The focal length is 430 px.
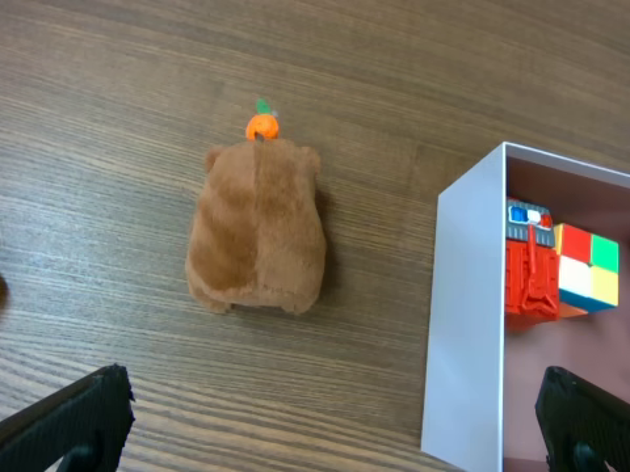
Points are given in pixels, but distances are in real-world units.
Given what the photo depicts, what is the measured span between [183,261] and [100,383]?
211 mm

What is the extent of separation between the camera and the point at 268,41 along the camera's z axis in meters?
0.357

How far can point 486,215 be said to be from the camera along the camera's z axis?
25.1 cm

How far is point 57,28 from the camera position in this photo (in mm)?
327

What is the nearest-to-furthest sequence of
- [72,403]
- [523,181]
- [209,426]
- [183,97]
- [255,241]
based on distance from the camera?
1. [72,403]
2. [255,241]
3. [209,426]
4. [523,181]
5. [183,97]

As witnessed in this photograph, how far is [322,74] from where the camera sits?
35.6cm

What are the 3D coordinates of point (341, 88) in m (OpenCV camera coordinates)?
(0.023, -0.124, 0.356)

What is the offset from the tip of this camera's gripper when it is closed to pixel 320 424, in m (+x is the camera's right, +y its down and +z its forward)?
(0.000, 0.089, 0.182)

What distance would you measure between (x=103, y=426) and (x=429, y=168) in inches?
12.20

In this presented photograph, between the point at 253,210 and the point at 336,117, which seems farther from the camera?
the point at 336,117

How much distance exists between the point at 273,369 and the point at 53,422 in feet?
0.714

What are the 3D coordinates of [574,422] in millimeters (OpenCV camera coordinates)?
(50, 36, 79)

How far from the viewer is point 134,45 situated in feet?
1.095

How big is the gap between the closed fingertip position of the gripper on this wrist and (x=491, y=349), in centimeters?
15.6

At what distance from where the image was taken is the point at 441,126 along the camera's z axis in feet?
1.189

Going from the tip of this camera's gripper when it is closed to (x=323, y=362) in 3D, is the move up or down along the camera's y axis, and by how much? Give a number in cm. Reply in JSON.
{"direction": "down", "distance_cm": 5.2}

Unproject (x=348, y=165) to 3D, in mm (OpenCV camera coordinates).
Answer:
(27, -55, 335)

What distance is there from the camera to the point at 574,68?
413mm

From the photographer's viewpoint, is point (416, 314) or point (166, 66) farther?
point (166, 66)

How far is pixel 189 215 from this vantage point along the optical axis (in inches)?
11.90

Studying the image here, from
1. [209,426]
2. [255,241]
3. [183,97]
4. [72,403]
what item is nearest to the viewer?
[72,403]

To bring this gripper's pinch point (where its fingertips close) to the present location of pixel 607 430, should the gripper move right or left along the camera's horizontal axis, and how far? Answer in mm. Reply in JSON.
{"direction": "right", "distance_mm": 46}

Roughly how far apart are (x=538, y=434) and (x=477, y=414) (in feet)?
0.379

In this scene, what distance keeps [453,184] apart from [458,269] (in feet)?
0.237

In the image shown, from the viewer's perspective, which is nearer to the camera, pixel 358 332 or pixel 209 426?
pixel 209 426

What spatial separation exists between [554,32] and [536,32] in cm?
2.3

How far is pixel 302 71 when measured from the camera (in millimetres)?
354
